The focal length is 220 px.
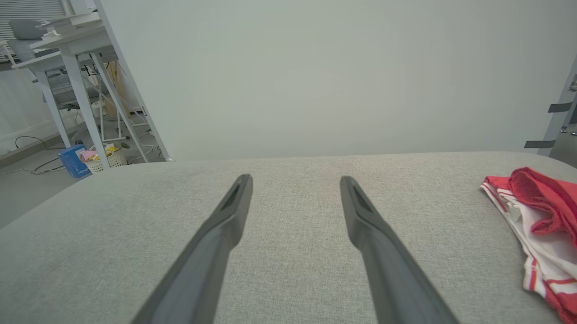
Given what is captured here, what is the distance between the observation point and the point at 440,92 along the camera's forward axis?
1.708 ft

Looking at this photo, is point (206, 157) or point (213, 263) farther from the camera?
point (206, 157)

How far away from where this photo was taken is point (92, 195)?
45.4 centimetres

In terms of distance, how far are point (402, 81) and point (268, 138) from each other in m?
0.404

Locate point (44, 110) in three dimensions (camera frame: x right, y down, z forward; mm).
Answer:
(-2671, -558, 2322)

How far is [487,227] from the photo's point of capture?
0.243 meters

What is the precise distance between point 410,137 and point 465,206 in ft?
1.152

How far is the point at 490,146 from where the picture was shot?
1.789 ft

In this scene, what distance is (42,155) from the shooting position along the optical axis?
2228mm

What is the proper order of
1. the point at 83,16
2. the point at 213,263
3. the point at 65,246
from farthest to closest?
the point at 83,16 → the point at 65,246 → the point at 213,263

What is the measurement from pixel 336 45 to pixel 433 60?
0.224m

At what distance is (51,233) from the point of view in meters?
0.360

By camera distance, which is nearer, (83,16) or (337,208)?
(337,208)

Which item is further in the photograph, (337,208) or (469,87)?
(469,87)

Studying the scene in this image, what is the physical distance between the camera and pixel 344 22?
19.75 inches

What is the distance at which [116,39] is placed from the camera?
0.695 meters

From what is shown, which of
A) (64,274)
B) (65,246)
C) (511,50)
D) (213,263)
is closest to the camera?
(213,263)

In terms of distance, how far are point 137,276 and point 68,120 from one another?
10.077 ft

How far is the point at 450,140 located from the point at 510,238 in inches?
16.11

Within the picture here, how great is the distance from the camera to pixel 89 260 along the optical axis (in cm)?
29.0

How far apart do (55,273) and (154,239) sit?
0.136 metres

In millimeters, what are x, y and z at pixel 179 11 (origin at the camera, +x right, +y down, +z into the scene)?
(-294, -407, 594)

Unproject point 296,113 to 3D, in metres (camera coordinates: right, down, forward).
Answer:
(0.028, -0.137, 0.644)
